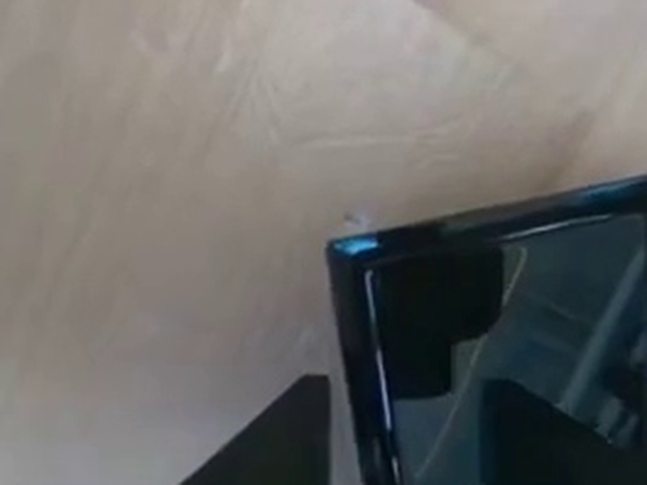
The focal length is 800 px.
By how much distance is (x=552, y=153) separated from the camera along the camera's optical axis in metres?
0.11

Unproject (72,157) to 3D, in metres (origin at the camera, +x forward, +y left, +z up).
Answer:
(0.097, 0.030, 0.010)

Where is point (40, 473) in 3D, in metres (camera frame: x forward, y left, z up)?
(0.104, 0.037, -0.031)

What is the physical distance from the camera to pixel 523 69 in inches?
4.36

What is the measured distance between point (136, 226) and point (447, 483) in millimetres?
51

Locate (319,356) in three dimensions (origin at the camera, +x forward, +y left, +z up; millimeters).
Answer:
(111, 1, -16)

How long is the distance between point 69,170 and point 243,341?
0.03 meters

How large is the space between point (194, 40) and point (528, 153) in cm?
4.8

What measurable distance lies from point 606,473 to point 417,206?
4.6 centimetres

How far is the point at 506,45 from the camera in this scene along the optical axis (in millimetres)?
109

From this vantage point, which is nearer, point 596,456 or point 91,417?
point 596,456

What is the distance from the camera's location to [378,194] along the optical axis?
4.28 inches

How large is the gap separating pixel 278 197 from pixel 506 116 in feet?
0.11

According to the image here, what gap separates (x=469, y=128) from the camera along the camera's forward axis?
0.362 ft

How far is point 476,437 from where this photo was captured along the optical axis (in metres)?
0.10

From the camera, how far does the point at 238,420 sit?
0.11 meters

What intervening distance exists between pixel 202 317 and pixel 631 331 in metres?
0.06

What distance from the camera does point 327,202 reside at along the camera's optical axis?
0.11 m

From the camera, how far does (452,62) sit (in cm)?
10.8

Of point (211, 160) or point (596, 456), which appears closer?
point (596, 456)
